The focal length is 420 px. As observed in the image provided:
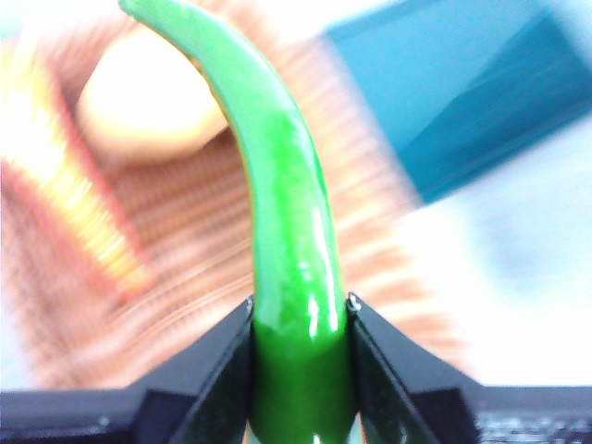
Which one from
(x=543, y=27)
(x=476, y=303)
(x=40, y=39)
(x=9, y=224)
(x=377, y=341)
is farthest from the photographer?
(x=543, y=27)

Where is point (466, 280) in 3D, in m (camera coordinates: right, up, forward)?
(0.116, -0.041, 0.300)

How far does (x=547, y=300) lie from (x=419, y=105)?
17.1 centimetres

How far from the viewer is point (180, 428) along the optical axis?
0.07 m

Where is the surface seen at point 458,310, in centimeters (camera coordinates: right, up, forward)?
(10.8, -6.1, 29.2)

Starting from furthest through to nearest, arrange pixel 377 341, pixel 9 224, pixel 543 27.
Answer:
pixel 543 27, pixel 9 224, pixel 377 341

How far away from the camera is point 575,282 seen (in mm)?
311

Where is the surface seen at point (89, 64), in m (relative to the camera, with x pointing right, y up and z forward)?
(-0.125, 0.093, 0.248)

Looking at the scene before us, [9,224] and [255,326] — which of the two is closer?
[255,326]

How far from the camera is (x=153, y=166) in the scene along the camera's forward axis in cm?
28.0

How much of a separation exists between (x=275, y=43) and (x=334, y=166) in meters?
0.09

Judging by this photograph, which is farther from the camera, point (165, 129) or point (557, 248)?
point (557, 248)

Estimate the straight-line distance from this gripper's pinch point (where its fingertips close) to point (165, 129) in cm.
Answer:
15.7

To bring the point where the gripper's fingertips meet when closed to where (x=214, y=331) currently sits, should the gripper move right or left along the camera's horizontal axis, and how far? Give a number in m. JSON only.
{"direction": "left", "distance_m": 0.022}

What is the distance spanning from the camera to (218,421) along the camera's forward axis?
0.09 meters

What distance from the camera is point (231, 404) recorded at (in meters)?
0.09

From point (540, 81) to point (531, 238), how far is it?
0.440ft

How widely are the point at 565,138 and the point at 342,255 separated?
8.79 inches

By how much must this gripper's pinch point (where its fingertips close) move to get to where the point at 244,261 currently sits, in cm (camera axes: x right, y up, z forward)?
(-3.8, 0.1, 14.2)

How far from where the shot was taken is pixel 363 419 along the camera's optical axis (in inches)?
4.04

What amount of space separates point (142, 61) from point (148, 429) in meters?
0.21

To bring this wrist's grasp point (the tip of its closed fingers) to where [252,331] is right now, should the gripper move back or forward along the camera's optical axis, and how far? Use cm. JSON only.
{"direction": "back", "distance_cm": 2.2}

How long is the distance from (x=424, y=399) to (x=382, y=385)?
1.3 centimetres

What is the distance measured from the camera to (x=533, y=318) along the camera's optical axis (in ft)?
0.98

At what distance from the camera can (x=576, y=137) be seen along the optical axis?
343 mm

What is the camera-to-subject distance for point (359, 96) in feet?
1.05

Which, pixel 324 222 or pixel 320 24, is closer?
pixel 324 222
